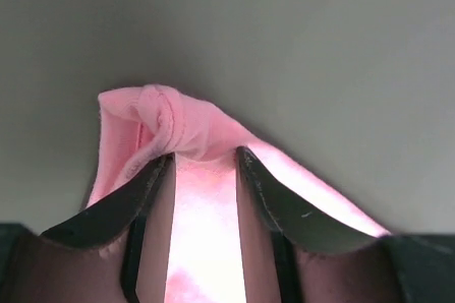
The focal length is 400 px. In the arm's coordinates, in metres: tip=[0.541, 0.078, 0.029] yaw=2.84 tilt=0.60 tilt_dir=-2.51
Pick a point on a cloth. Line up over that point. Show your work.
Cloth: pixel (149, 121)
Spot straight below the gripper: (201, 155)
Error right in the image ≈ -0.020 m
Error up in the image ≈ 0.019 m
Image right, in the arm's axes = (cos(yaw), sin(yaw)) = (cos(2.84), sin(2.84)) = (-0.955, 0.297)
Image up, in the arm's axes = (-sin(yaw), cos(yaw)) = (-0.297, -0.955)
Move = error right × image right + error up × image up = -0.020 × (-0.955, 0.297) + 0.019 × (-0.297, -0.955) = (0.013, -0.024) m
New position = tip + move = (0.541, 0.078) + (0.013, -0.024) = (0.554, 0.054) m
Distance to move = √(0.013² + (-0.024)²) = 0.027 m
Lined up already (within 0.02 m)? 0.027 ≥ 0.02, so no
